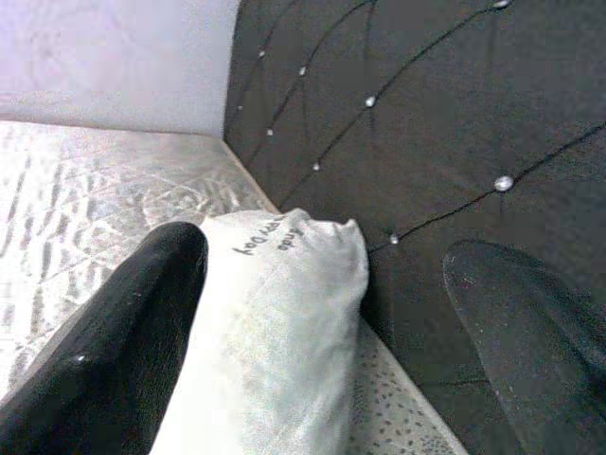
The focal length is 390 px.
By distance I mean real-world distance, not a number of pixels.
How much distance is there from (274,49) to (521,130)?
69.3 cm

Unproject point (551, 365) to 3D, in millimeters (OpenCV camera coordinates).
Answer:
(41, 23, 64)

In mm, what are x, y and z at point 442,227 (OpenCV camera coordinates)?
(177, 3, 503)

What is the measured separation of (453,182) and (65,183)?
798mm

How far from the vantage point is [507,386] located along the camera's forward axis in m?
0.079

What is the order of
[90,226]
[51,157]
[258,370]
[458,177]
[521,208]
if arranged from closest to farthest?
[258,370]
[521,208]
[458,177]
[90,226]
[51,157]

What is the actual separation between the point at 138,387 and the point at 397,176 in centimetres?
54.3

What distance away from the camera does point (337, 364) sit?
386 mm

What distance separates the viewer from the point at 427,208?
0.523m

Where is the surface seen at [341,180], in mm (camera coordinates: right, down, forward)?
(64, -82, 702)

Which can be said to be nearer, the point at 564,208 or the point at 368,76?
the point at 564,208

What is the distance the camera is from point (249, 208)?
93.6cm

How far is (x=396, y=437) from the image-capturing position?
1.560 feet

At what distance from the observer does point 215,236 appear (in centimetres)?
55.6

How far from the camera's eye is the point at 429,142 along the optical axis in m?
0.517

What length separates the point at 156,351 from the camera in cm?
7.2

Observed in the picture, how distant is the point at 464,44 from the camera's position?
0.468 metres

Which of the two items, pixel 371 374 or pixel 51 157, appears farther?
pixel 51 157

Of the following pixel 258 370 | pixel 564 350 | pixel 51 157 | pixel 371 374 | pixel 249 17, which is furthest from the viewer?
pixel 249 17

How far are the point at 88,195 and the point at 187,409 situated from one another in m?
0.670

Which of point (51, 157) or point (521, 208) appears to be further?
point (51, 157)

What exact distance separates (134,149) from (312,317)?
87.8 centimetres

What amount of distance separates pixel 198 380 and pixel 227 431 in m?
0.052
